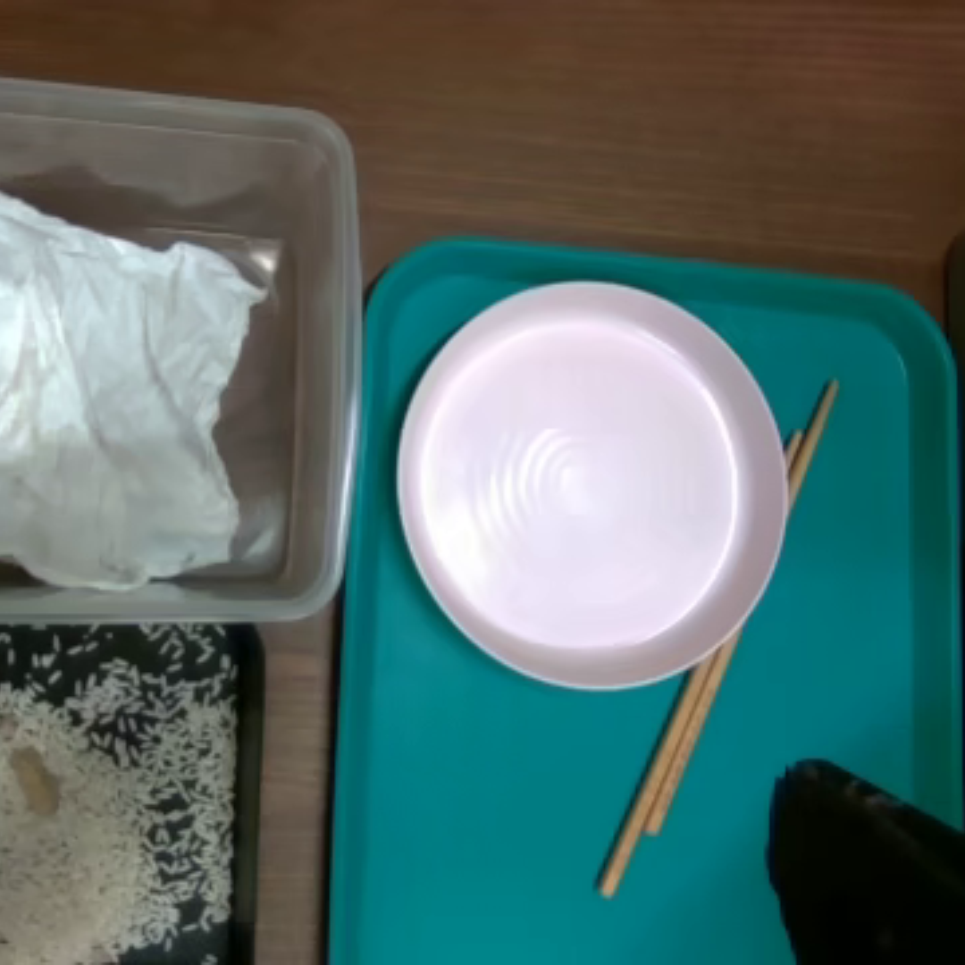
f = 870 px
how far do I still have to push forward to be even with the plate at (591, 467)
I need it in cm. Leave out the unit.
30.9

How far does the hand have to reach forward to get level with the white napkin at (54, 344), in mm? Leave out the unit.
291

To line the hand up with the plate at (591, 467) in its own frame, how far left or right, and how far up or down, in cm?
11.0 to the right and 10.4 down

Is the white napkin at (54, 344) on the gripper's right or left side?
left

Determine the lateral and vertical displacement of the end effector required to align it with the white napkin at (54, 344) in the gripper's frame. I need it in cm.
13.2 to the left and 3.8 down

